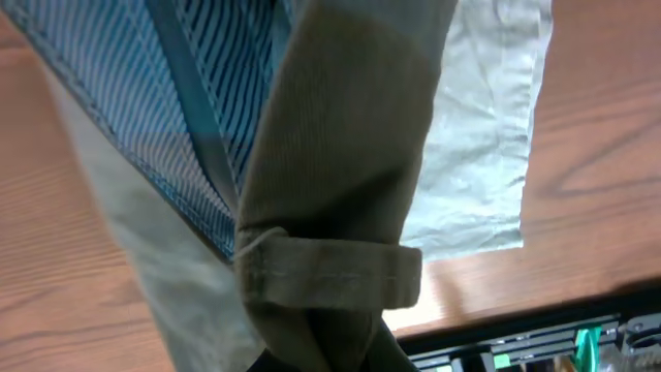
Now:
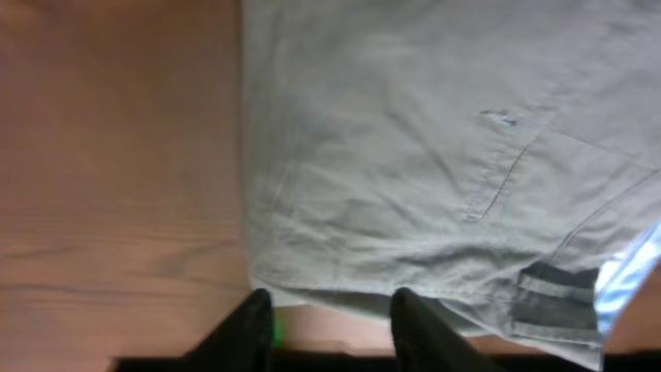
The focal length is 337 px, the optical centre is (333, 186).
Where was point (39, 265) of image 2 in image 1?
[26, 313]
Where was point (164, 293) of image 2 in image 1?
[140, 319]
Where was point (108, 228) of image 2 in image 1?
[70, 265]
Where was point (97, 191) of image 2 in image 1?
[48, 232]
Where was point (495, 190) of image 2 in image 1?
hidden
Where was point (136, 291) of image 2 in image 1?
[115, 322]
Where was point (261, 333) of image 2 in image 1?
on the gripper
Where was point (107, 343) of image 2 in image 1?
out of view
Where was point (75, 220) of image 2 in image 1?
[40, 263]
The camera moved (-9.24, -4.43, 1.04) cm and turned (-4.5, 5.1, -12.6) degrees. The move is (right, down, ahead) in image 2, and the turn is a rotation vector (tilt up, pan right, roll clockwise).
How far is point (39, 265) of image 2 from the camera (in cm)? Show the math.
Same point in image 1: (26, 313)
Lens distortion: small
Corrected for the turn = (26, 313) rotated by (4.5, -5.1, 12.6) degrees = (-47, 216)
Shift in x = -47 - 39 = -86 px
Pixels from centre = -47 - 333 = -380 px
Depth = (focal length · move right - pixels from centre · move ahead) / shift = (337 · (-9.24) - (-380) · 1.04) / (-86) = (-3113.88 - (-395.2)) / (-86) = -2718.68 / (-86) = 31.6 cm
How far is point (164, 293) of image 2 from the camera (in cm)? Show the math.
Same point in image 1: (140, 319)
Lens distortion: small
Corrected for the turn = (140, 319) rotated by (4.5, -5.1, 12.6) degrees = (80, 247)
Shift in x = 80 - 164 = -84 px
Pixels from centre = 80 - 333 = -253 px
Depth = (focal length · move right - pixels from centre · move ahead) / shift = (337 · (-9.24) - (-253) · 1.04) / (-84) = (-3113.88 - (-263.12)) / (-84) = -2850.76 / (-84) = 33.9 cm
